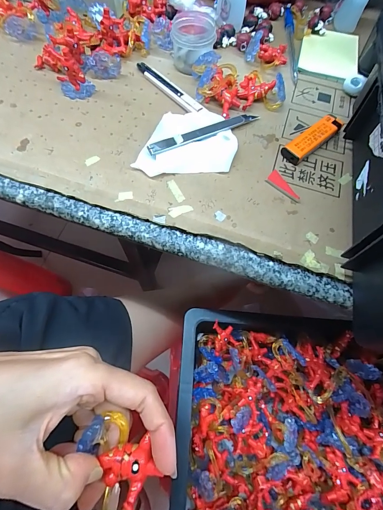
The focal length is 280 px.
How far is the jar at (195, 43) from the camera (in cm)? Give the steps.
Opposite edges: (191, 10), (191, 74)
Actual size across the line of sight ≈ 7.8 cm
Apparent size = 74 − 10 = 64 px
Distance = focal length × actual size ÷ apparent size = 280 × 7.8 ÷ 64 = 34.1 cm
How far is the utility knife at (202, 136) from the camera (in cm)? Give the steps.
Opposite edges: (149, 152), (253, 115)
Actual size across the line of sight ≈ 12.0 cm
Apparent size = √((253 − 149)² + (152 − 115)²) = 110 px
Distance = focal length × actual size ÷ apparent size = 280 × 12.0 ÷ 110 = 30.5 cm
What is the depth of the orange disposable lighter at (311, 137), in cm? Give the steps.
Opposite edges: (285, 159), (337, 119)
Actual size across the line of sight ≈ 7.3 cm
Apparent size = √((337 − 285)² + (159 − 119)²) = 66 px
Distance = focal length × actual size ÷ apparent size = 280 × 7.3 ÷ 66 = 31.0 cm
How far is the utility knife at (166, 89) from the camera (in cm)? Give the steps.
Opposite edges: (136, 64), (198, 111)
Actual size across the line of sight ≈ 9.5 cm
Apparent size = √((198 − 136)² + (111 − 64)²) = 78 px
Distance = focal length × actual size ÷ apparent size = 280 × 9.5 ÷ 78 = 34.1 cm
